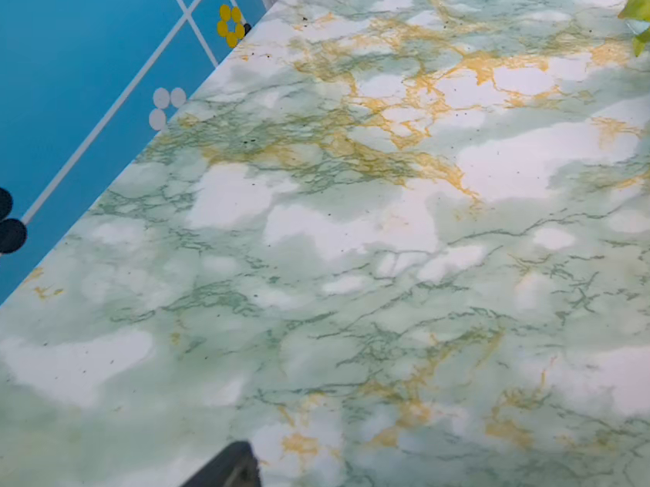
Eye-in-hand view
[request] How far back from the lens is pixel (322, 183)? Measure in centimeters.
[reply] It's about 28.0 centimeters away.
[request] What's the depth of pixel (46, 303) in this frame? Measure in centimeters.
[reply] That's 28.4 centimeters.
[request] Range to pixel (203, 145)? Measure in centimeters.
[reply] I'd say 32.6 centimeters.
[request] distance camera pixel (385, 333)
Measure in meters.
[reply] Around 0.216 meters.
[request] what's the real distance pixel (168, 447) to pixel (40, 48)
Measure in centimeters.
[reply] My estimate is 23.7 centimeters.
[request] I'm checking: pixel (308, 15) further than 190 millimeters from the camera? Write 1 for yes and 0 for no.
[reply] 1
